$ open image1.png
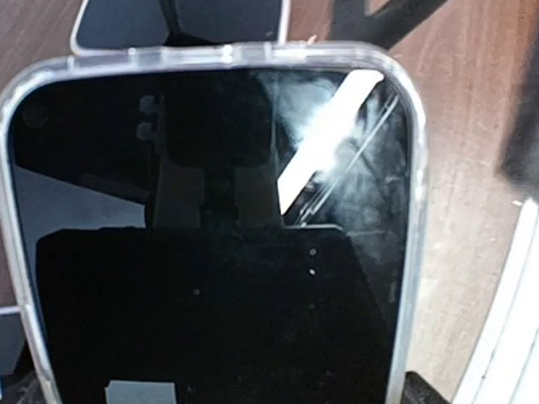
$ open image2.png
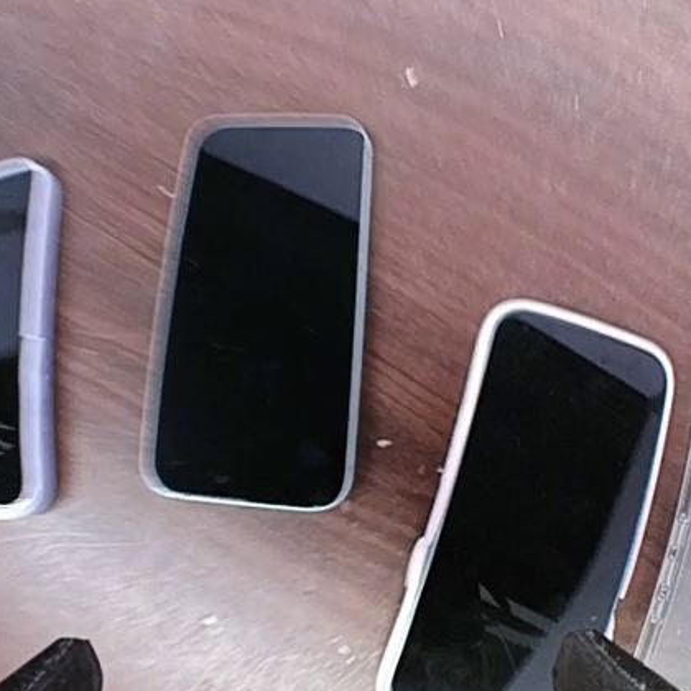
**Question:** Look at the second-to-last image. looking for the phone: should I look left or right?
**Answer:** Left.

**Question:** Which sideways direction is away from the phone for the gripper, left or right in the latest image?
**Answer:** Left.

